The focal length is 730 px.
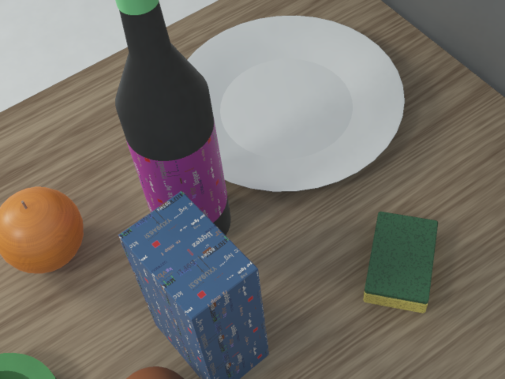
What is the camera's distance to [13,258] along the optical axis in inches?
26.31

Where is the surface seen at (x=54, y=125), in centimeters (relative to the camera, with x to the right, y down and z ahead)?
(-22.4, -7.3, 82.5)

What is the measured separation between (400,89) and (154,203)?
12.08 inches

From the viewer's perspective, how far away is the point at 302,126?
793 mm

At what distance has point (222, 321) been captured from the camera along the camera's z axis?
53.8 centimetres

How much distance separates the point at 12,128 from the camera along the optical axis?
82.7 centimetres

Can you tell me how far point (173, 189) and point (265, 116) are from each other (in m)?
0.213

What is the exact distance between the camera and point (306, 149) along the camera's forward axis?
0.775 metres

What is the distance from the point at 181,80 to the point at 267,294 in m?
0.234

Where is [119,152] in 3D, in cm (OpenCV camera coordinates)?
(-14.5, -4.0, 79.5)

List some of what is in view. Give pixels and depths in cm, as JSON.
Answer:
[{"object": "sponge", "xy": [401, 262], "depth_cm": 66.5}]

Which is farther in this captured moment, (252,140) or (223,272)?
(252,140)

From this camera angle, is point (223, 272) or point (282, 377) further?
point (282, 377)

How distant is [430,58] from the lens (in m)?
0.843

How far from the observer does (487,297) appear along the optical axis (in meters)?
0.667

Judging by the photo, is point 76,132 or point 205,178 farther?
point 76,132

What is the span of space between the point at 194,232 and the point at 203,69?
343 mm

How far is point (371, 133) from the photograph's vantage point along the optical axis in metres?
0.769
